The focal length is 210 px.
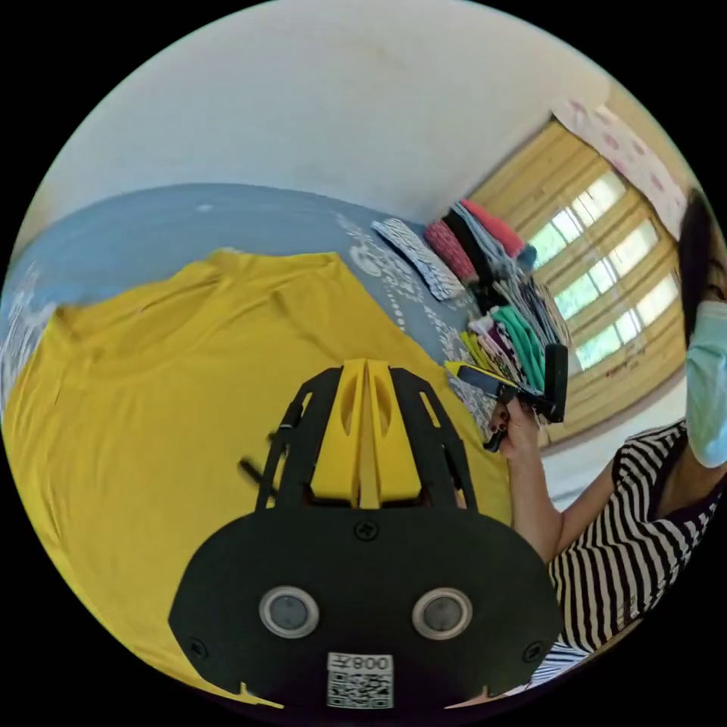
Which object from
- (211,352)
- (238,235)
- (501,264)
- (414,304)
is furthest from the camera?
(501,264)

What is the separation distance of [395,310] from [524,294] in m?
1.011

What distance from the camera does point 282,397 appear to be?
0.281 metres

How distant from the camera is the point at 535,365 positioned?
65.0cm

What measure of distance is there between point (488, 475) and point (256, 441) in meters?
0.547

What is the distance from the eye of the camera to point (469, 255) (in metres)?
1.103

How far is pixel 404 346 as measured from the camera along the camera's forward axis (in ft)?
1.585

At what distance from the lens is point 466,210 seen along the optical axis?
1.027 metres

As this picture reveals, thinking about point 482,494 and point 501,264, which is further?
point 501,264

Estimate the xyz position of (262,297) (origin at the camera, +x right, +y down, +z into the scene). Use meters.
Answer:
(-0.185, -0.125, 0.333)

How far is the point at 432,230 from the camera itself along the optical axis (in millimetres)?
1195

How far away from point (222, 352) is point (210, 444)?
127 mm

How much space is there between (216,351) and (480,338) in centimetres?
80.2

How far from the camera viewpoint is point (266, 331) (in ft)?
1.018

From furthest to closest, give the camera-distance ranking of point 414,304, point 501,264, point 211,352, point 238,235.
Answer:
point 501,264
point 414,304
point 238,235
point 211,352

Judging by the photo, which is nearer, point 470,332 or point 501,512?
point 501,512

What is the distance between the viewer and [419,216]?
130.1 centimetres

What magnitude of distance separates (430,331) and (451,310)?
300 mm

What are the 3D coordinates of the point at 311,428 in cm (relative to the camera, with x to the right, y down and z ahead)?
(-2.3, 2.3, 8.1)

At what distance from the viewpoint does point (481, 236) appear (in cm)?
99.9

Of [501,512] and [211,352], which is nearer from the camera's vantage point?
[211,352]

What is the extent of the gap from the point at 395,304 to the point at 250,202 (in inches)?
20.97

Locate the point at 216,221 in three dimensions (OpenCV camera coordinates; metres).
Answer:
(-0.356, -0.346, 0.347)
